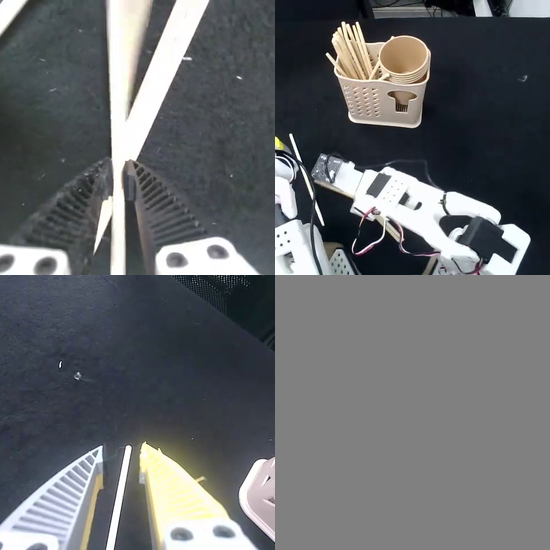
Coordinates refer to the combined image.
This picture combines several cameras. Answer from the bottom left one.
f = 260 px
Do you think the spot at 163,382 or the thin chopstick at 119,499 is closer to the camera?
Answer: the thin chopstick at 119,499
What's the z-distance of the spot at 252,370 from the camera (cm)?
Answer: 34.8 cm
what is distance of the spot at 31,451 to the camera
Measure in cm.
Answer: 20.3 cm
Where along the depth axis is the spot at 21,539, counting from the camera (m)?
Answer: 0.070 m
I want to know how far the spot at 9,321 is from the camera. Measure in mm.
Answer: 249 mm
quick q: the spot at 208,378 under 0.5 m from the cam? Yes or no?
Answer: yes
